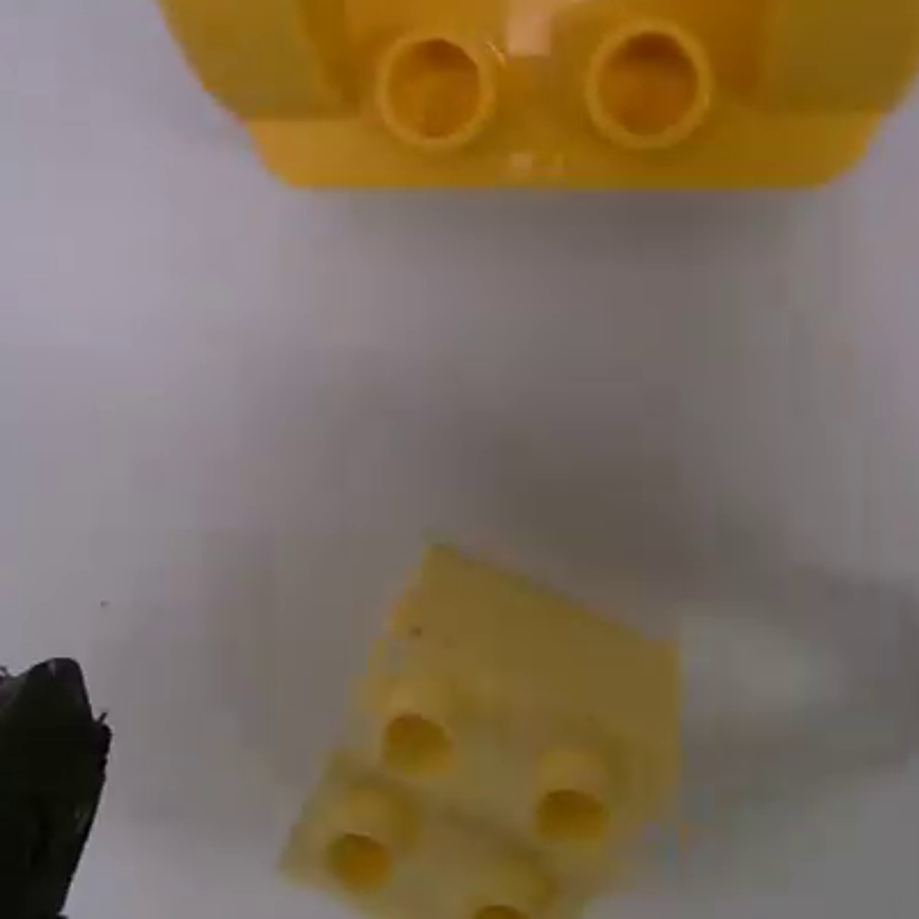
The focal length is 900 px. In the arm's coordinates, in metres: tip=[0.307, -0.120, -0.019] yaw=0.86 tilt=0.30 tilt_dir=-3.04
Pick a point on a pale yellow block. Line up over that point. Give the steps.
Pale yellow block: at (503, 752)
Spot straight below the gripper: (519, 715)
Error right in the picture ≈ 0.000 m
Error up in the picture ≈ 0.000 m
Picture right, in the arm's axes = (cos(yaw), sin(yaw)) = (cos(0.86), sin(0.86)) = (0.652, 0.758)
Picture up, in the arm's axes = (-sin(yaw), cos(yaw)) = (-0.758, 0.652)
Move = error right × picture right + error up × picture up = 0.000 × (0.652, 0.758) + 0.000 × (-0.758, 0.652) = (0.000, 0.000) m
New position = tip + move = (0.307, -0.120) + (0.000, 0.000) = (0.307, -0.120) m
Length of the move = √(0.000² + 0.000²) = 0.000 m
Already lined up (within 0.02 m)? 0.000 < 0.02, so yes
